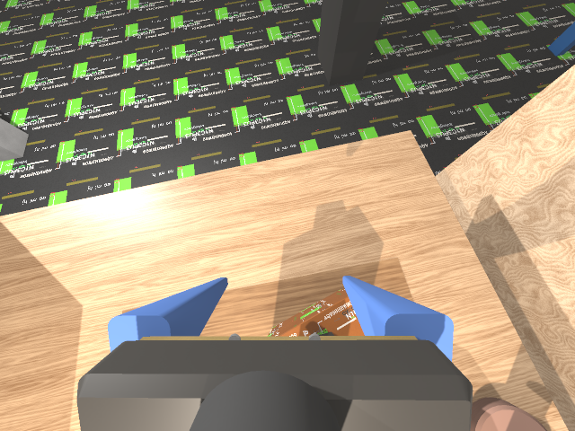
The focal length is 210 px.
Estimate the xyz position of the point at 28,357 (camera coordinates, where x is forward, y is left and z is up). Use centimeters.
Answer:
(29.0, 36.4, -20.0)

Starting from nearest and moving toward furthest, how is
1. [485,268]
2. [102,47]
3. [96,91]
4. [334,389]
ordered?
[334,389] → [485,268] → [96,91] → [102,47]

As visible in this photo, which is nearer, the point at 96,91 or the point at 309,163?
the point at 309,163

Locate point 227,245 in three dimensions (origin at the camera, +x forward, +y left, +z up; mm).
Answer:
(331, 96, -48)

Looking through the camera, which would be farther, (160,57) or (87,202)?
(160,57)

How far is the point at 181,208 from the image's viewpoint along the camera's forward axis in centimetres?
35.6

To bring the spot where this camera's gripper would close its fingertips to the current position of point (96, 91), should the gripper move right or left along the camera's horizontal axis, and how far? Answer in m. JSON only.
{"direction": "left", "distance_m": 1.283}

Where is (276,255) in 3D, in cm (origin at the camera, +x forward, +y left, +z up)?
(32.3, 1.8, -6.3)

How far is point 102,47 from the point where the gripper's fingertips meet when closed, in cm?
234.1

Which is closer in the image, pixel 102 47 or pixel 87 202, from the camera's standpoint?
pixel 87 202

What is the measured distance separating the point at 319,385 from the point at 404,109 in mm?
1525

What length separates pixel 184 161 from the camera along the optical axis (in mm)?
1174

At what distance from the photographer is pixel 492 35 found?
141.4 centimetres

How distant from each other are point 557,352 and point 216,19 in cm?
243.1

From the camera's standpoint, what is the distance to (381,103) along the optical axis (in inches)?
49.42

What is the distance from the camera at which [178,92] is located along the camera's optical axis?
4.445ft

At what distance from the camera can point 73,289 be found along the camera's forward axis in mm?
318

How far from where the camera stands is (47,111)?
1.343 meters

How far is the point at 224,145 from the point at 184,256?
1.014 m

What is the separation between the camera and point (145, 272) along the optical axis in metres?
0.322

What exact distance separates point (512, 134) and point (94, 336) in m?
0.851

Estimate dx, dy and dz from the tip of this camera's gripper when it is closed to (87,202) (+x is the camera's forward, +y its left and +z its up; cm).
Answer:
(19.4, 35.4, 7.8)

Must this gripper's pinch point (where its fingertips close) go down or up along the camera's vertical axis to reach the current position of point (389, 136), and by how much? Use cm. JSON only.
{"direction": "up", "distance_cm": 20.5}

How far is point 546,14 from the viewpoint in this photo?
146.2 centimetres

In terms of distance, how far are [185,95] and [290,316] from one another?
5.084 ft

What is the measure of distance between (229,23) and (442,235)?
6.768 feet

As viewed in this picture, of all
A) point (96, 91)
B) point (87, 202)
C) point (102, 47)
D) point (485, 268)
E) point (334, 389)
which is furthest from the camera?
point (102, 47)
